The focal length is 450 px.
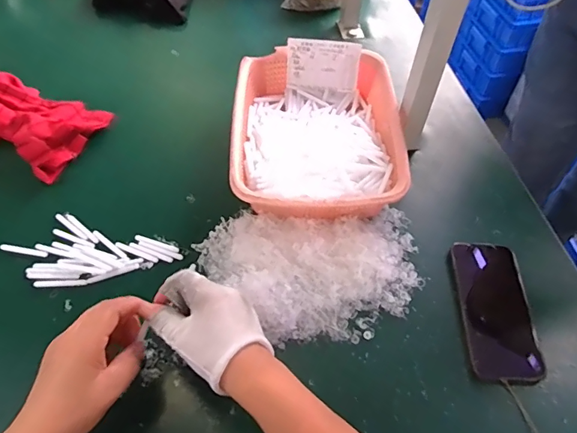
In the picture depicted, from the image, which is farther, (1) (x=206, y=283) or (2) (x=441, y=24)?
(2) (x=441, y=24)

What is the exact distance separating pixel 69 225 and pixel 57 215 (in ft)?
0.07

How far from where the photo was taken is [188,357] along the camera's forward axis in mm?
387

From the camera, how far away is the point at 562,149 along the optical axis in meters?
0.89

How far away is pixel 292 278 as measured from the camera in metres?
0.51

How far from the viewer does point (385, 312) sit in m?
0.51

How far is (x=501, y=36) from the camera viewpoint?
148.6cm

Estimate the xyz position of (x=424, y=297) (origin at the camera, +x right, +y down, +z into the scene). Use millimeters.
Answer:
(160, 95, 523)

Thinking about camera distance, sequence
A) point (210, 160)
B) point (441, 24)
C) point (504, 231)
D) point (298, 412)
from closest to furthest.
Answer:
point (298, 412) < point (441, 24) < point (504, 231) < point (210, 160)

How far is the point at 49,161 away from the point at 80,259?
164 mm

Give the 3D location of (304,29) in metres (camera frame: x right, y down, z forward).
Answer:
(0.031, -0.362, 0.864)

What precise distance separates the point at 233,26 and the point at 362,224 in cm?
53.1

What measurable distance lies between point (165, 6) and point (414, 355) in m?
0.73

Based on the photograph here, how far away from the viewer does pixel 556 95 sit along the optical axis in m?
0.83

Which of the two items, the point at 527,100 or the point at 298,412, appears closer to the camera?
the point at 298,412

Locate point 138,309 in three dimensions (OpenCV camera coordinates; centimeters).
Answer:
(-13.8, 8.6, 41.8)

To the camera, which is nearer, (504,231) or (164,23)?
(504,231)

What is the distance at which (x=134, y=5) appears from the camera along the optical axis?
84.1cm

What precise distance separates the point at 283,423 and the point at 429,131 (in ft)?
1.62

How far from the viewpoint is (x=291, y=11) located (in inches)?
34.54

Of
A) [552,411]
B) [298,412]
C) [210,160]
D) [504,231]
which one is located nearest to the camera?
[298,412]

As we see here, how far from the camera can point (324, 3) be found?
84.5 centimetres
